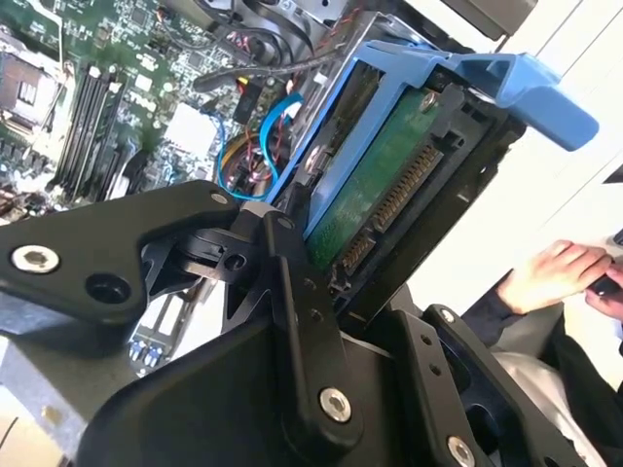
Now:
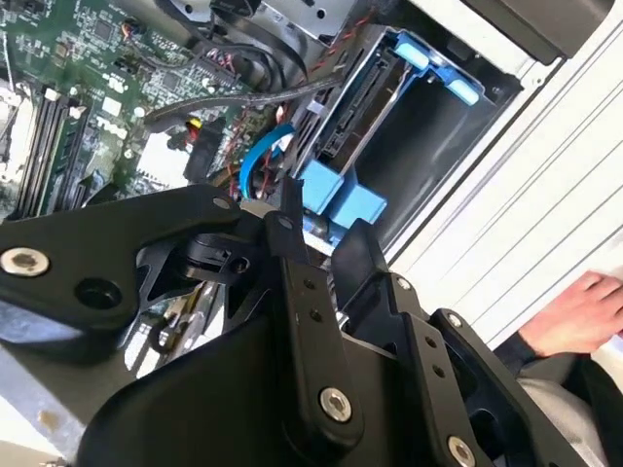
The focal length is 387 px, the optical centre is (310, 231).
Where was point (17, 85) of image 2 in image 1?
[64, 64]
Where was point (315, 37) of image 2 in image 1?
[321, 21]
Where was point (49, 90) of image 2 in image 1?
[93, 68]
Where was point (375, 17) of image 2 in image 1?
[367, 5]
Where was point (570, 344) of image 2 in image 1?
[543, 303]
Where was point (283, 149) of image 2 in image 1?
[293, 116]
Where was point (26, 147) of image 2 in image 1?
[68, 119]
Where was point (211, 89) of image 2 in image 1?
[230, 67]
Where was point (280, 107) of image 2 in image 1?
[290, 80]
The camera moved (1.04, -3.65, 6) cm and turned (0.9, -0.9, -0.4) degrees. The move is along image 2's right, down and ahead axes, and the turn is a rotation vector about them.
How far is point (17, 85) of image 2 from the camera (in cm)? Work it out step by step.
Same point in image 1: (64, 64)
Lens distortion: small
Corrected for the turn = (64, 64) rotated by (-0.9, 0.9, 0.4) degrees = (75, 71)
Shift in x = 75 - 17 = 58 px
Pixels from centre = 75 - 310 = -235 px
Depth = (focal length * move right - pixels from centre * move ahead) / shift = (387 * 1.04 - (-235) * 6) / 58 = (402.48 - (-1410)) / 58 = 1812.48 / 58 = 31.2 cm
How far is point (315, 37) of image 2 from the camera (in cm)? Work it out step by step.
Same point in image 1: (321, 21)
Lens distortion: small
Corrected for the turn = (321, 21) rotated by (-0.9, 0.9, 0.4) degrees = (328, 29)
Shift in x = 328 - 315 = 13 px
Pixels from centre = 328 - 310 = 18 px
Depth = (focal length * move right - pixels from centre * move ahead) / shift = (387 * 1.04 - 18 * 6) / 13 = (402.48 - 108) / 13 = 294.48 / 13 = 22.7 cm
